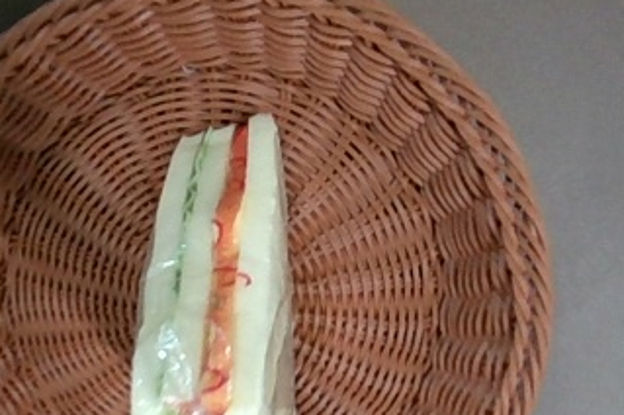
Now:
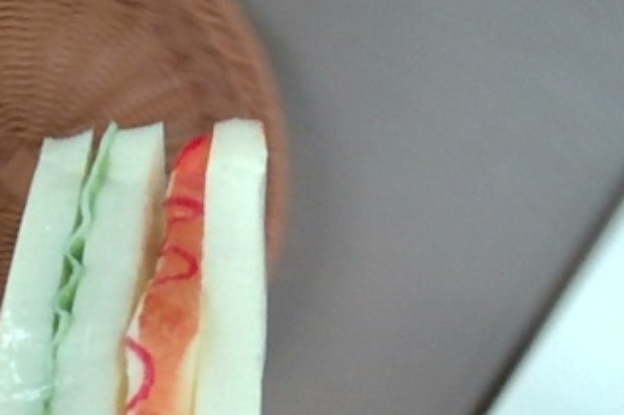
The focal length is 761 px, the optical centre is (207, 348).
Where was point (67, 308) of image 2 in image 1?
moved
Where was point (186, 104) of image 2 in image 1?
[418, 313]
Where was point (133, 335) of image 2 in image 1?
moved
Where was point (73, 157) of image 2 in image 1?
moved
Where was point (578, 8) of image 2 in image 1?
out of view
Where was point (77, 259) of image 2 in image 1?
moved
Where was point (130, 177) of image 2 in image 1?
moved
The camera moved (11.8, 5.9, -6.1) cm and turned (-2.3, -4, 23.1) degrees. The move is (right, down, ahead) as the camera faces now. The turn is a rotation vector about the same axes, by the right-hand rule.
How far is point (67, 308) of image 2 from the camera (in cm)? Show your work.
Match in image 1: it moved, so can't triangulate
Depth: about 13.1 cm
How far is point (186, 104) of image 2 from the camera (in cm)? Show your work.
Match in image 1: (418, 313)
Lens distortion: small
Without the rotation = (418, 313) rotated by (2.3, 4, -23.1) degrees = (438, 189)
Disparity in x = 438 - 186 = 252 px
Pixels from centre = 438 - 207 = 231 px
Depth = (focal length * move right - pixels from centre * move ahead) / disparity = (761 * 11.8 - 231 * (-6.1)) / 252 = (8979.8 - (-1409.1)) / 252 = 10388.9 / 252 = 41.2 cm
